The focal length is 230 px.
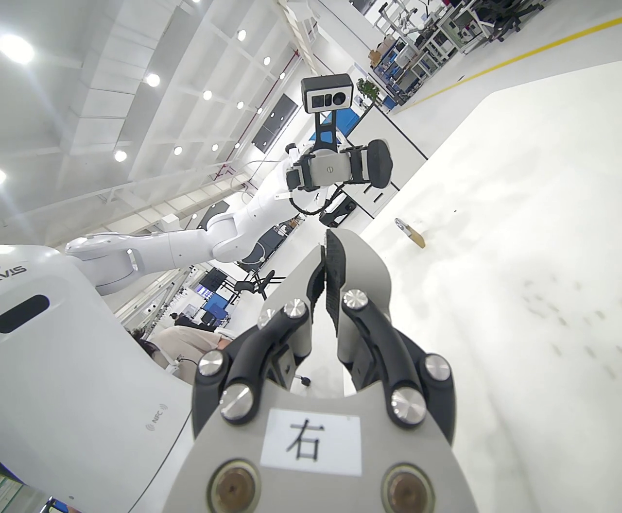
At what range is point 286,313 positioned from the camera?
0.083 meters

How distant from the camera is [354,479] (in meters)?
0.044

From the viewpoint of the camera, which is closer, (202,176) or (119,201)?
(119,201)

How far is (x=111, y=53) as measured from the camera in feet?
7.316

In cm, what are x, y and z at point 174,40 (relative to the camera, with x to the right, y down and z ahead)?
(-177.2, -265.6, 275.9)

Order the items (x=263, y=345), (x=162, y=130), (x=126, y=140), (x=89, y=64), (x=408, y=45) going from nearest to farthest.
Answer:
(x=263, y=345) → (x=89, y=64) → (x=126, y=140) → (x=162, y=130) → (x=408, y=45)

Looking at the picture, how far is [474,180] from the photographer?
38.4 centimetres

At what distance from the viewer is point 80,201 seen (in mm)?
3239

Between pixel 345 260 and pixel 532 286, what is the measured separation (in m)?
0.219

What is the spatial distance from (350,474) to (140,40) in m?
3.878

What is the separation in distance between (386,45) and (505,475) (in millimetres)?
6147

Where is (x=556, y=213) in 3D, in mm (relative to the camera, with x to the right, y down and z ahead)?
(254, -34, 226)

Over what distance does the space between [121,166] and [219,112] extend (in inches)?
90.30

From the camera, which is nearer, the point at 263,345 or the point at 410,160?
the point at 263,345

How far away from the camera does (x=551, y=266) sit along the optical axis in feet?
0.660

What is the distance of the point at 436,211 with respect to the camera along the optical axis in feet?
1.414

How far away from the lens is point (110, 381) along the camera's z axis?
306mm

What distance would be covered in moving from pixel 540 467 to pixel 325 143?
409 mm

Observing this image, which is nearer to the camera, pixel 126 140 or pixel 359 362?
pixel 359 362

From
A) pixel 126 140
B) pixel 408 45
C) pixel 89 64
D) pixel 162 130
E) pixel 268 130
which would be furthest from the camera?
pixel 268 130

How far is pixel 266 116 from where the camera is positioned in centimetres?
554.3

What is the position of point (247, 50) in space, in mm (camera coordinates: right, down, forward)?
(-1215, -3710, 4204)

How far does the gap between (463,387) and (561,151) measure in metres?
0.302
